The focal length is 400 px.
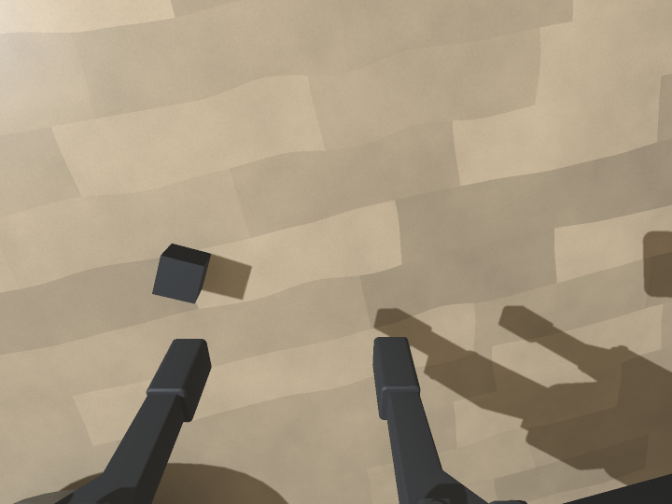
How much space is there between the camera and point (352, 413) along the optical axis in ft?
0.780

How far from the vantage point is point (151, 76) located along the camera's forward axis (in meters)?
0.171

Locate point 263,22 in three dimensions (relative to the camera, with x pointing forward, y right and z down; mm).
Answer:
(170, -31, -98)

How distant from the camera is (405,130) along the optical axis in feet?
0.629

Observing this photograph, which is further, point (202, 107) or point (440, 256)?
point (440, 256)

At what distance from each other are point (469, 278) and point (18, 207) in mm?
224

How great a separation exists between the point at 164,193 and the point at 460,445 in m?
0.231

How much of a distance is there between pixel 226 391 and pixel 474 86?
204 millimetres

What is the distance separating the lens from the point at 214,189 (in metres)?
0.188

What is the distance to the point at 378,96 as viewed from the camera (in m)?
0.186

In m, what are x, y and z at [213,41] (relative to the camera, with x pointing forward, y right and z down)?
(0.170, -0.052, -0.090)

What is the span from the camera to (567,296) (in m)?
0.233

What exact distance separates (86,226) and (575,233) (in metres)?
0.251

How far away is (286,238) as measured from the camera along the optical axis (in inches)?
7.88

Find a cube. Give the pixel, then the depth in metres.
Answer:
(181, 273), 0.179 metres

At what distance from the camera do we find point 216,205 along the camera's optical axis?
0.626 feet

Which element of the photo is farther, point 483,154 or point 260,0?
point 483,154

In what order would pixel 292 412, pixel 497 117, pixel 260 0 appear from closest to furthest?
pixel 260 0 < pixel 497 117 < pixel 292 412
